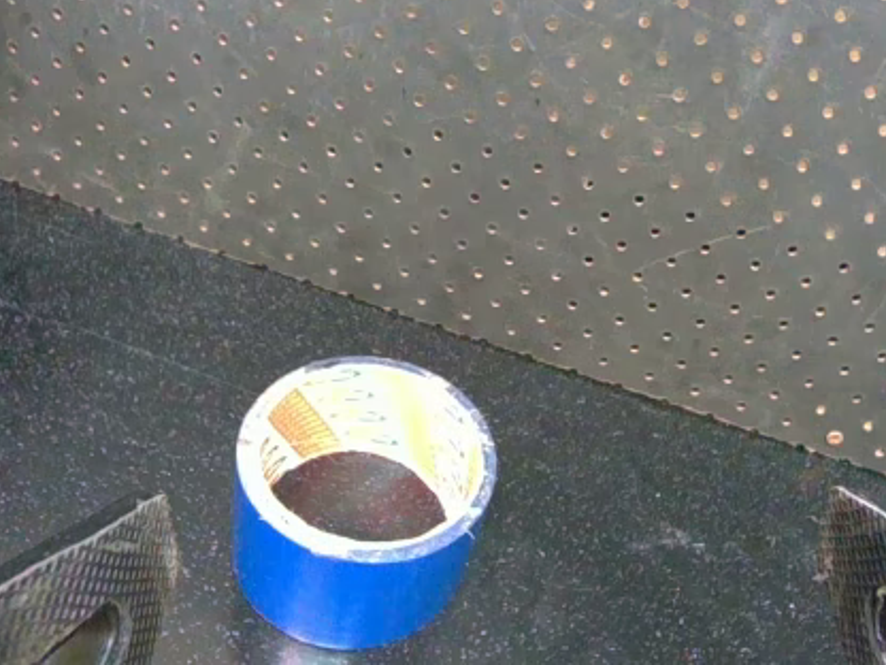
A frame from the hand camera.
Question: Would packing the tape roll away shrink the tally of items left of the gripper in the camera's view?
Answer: Yes

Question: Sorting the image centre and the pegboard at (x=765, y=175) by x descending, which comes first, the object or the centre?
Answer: The object

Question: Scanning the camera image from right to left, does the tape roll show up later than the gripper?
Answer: Yes

